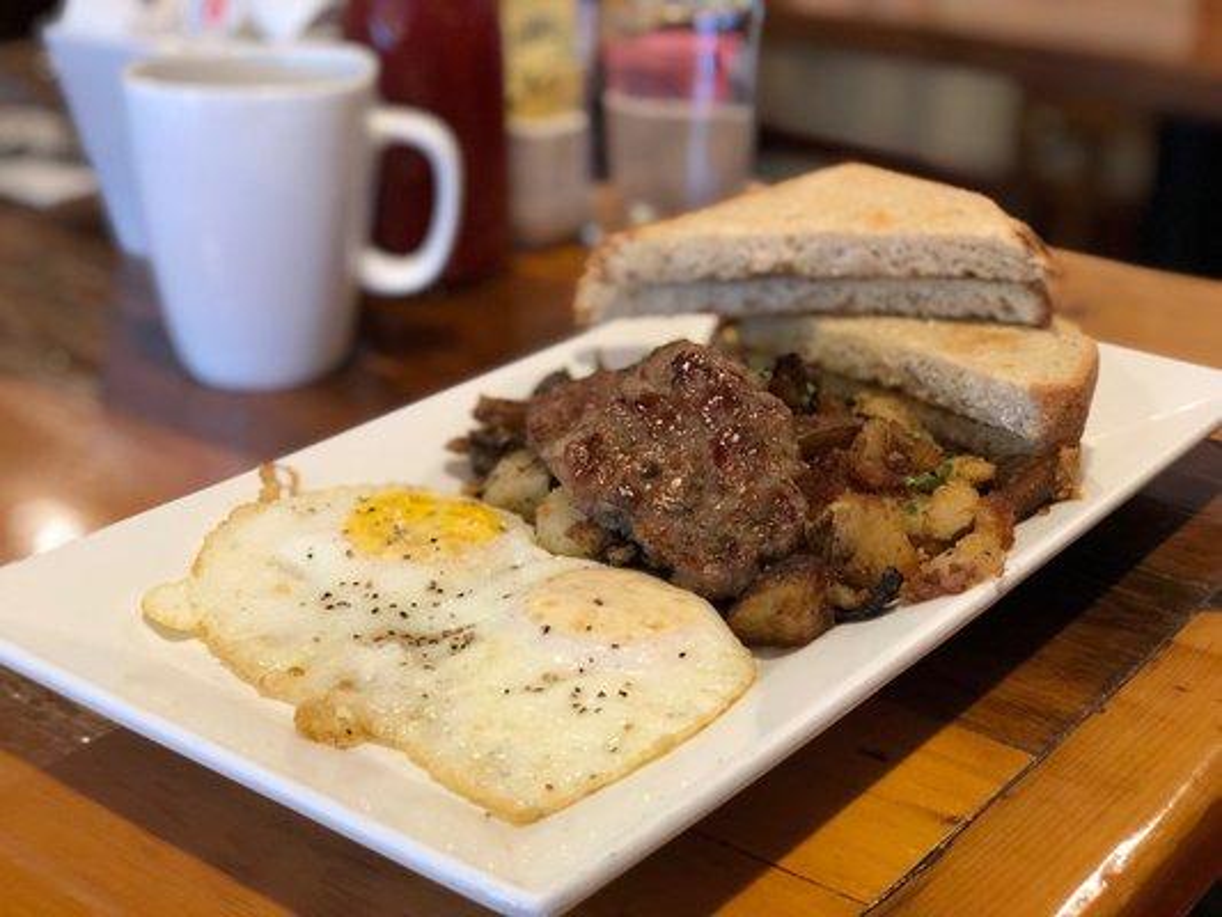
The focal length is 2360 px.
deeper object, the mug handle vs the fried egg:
The mug handle.
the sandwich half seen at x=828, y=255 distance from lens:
0.697 m.
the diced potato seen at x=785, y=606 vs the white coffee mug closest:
The diced potato.
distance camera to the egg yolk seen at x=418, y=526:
0.573 m.
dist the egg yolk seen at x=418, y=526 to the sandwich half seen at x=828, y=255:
0.183 m.
